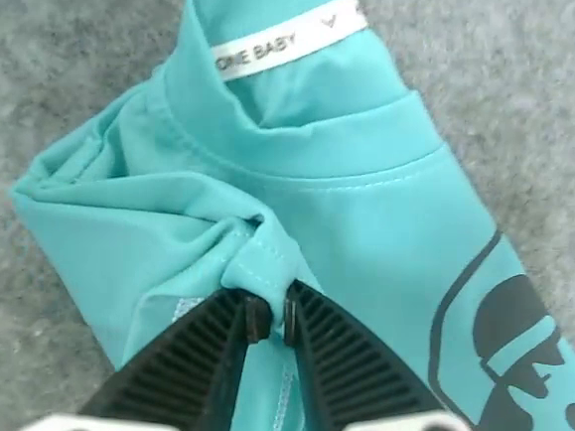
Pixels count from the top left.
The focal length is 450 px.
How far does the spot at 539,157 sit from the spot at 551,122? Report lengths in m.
0.013
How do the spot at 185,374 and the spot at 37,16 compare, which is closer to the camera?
spot at 185,374
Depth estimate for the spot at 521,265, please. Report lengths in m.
0.166
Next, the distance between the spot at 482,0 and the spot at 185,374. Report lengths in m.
0.154
